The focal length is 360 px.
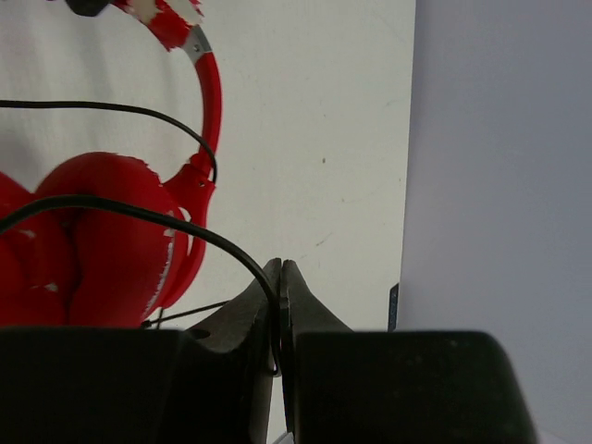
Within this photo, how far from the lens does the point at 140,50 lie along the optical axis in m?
0.280

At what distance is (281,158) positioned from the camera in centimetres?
41.1

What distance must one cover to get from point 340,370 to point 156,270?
11.4 cm

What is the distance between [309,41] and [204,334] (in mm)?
427

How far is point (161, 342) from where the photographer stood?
34 mm

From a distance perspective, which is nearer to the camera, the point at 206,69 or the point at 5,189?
the point at 5,189

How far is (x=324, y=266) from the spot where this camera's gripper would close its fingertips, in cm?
36.9

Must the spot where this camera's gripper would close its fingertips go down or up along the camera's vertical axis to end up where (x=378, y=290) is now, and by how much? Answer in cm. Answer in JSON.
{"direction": "down", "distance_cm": 9.6}

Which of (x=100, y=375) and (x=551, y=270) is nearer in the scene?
(x=100, y=375)

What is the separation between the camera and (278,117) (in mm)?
395

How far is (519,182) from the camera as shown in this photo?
50.8 cm

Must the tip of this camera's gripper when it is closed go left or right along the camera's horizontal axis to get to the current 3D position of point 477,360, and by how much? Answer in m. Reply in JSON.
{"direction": "right", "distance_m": 0.024}

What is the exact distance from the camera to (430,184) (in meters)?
0.603

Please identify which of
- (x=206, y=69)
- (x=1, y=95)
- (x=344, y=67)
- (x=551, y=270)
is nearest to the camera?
(x=206, y=69)

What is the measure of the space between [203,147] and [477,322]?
59.6 centimetres

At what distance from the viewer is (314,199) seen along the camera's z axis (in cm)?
46.7

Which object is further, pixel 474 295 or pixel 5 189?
pixel 474 295

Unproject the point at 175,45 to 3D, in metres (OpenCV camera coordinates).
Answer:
(-0.064, -0.096, 0.189)

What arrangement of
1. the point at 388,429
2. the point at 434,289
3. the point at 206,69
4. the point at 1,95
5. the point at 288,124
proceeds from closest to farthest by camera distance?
the point at 388,429
the point at 206,69
the point at 1,95
the point at 288,124
the point at 434,289

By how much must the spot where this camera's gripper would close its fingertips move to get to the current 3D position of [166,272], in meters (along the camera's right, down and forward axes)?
(-0.043, 0.001, -0.012)

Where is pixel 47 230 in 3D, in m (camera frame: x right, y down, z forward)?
(-0.089, 0.001, 0.129)

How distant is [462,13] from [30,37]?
20.14 inches

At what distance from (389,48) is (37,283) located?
522 mm

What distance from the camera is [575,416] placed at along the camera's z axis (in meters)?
0.550

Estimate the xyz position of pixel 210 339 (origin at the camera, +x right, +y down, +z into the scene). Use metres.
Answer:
(-0.008, 0.011, 0.034)

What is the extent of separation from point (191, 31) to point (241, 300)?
14.9 cm

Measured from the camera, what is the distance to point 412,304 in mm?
703
